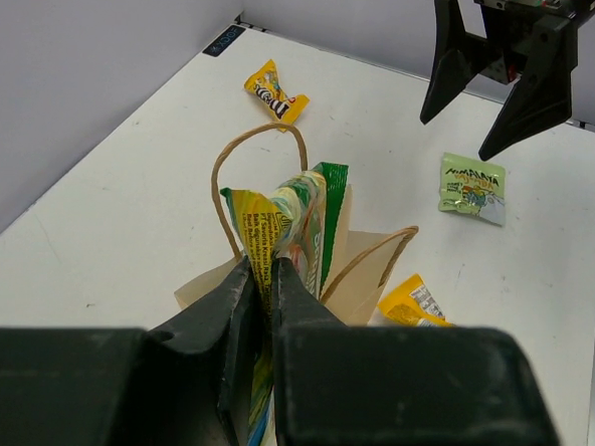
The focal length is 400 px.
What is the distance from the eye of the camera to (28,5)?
1.393 feet

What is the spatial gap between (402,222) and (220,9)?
0.54 meters

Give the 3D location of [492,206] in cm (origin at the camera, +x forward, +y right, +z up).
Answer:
(54.6, 26.6, 2.3)

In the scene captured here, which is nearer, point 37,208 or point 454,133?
point 37,208

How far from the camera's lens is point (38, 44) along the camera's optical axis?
1.486 feet

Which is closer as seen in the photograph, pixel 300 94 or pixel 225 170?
pixel 225 170

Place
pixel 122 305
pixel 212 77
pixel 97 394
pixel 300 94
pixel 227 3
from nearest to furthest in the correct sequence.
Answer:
pixel 97 394 → pixel 122 305 → pixel 300 94 → pixel 212 77 → pixel 227 3

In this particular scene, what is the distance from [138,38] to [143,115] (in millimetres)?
114

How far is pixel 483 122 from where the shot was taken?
2.119ft

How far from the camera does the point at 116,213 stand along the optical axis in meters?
0.52

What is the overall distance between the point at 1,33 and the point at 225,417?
20.53 inches

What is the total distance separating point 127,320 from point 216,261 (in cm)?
12.3

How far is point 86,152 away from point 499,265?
60.2cm

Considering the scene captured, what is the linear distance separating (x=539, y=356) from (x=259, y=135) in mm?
462

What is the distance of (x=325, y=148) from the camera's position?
60.1 centimetres

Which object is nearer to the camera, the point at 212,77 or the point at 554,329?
the point at 554,329

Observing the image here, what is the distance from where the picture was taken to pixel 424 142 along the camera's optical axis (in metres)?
0.62

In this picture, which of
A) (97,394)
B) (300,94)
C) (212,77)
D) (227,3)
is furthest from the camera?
(227,3)

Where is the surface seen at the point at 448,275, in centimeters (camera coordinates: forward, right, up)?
(49.0, 18.5, -6.5)

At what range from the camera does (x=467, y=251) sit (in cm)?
51.0

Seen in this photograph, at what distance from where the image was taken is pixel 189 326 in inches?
3.17

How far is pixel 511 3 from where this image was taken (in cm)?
32.3

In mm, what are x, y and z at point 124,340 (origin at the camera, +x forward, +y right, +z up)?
(34, -15, -10)
